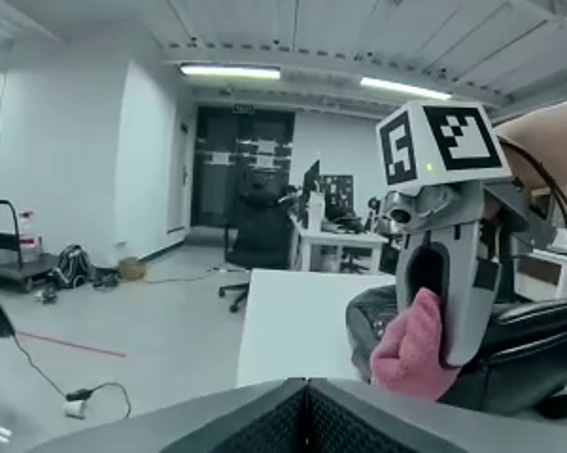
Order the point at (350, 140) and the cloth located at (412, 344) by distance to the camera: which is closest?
the cloth located at (412, 344)

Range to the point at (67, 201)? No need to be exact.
277 centimetres

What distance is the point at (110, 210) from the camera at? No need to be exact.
282 centimetres

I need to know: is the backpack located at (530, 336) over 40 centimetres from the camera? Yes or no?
no

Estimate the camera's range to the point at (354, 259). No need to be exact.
366 centimetres

